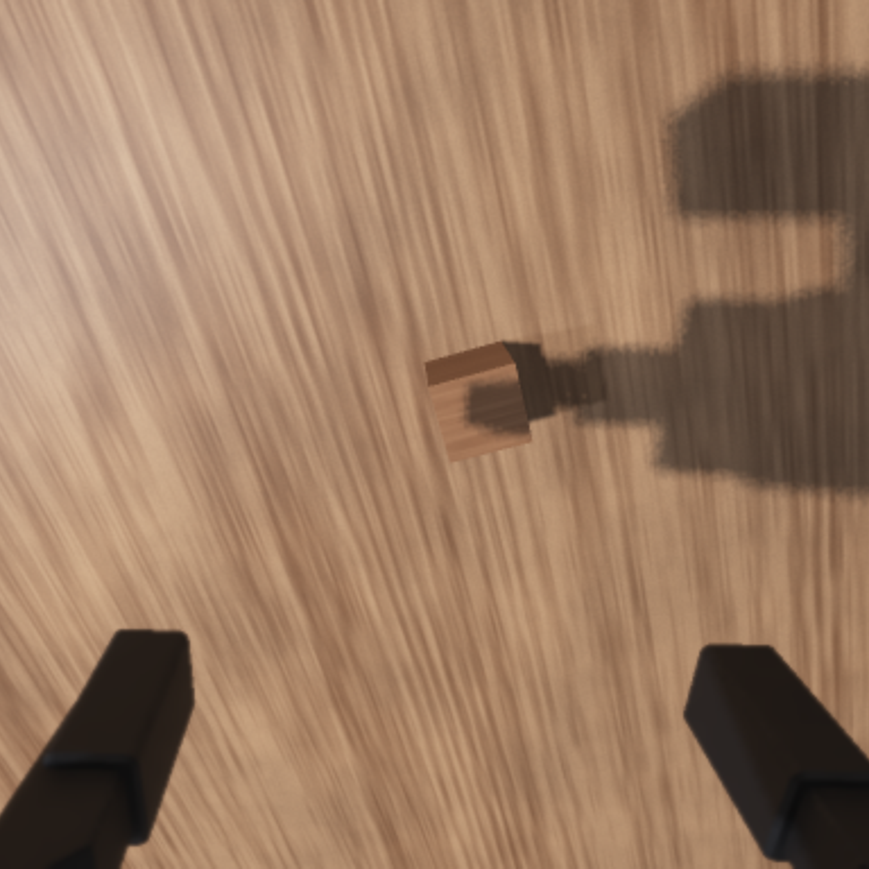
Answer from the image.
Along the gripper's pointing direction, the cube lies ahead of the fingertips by 10.6 cm.
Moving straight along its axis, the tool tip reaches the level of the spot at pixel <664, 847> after 13.1 cm.
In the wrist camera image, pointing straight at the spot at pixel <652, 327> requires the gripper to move up.
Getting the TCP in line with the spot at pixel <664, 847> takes 11.8 cm right and 21.2 cm down.
